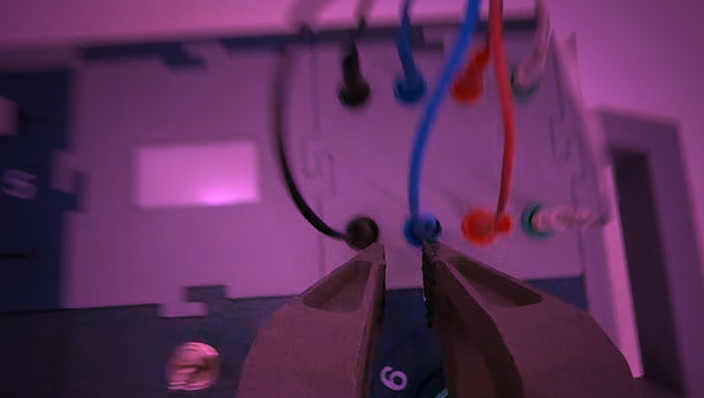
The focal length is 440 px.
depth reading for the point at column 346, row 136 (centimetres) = 17.7
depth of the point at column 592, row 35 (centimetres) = 26.4
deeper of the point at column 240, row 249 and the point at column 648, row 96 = point at column 648, row 96
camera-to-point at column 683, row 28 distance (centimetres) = 26.1
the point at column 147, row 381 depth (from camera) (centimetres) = 17.2
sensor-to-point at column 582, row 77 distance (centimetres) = 26.2
